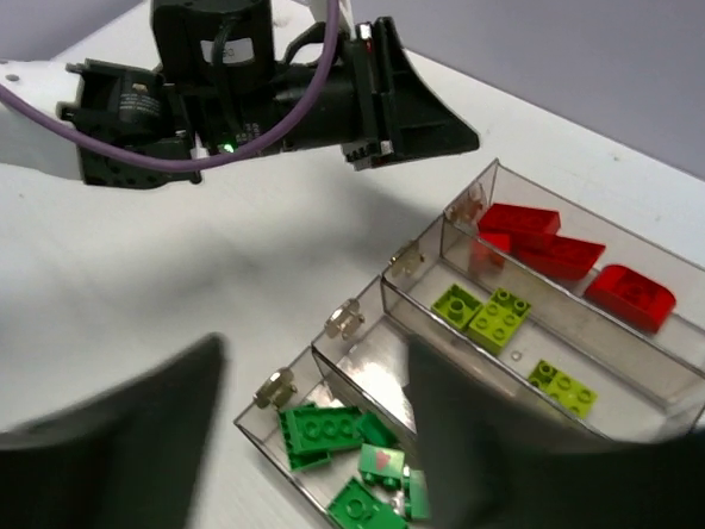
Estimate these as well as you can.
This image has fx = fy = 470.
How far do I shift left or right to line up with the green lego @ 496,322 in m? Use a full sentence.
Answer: With respect to the gripper tips, the lateral displacement of the green lego @ 496,322 is 0.140 m to the right.
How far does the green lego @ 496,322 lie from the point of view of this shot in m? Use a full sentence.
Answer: The depth at the green lego @ 496,322 is 0.387 m.
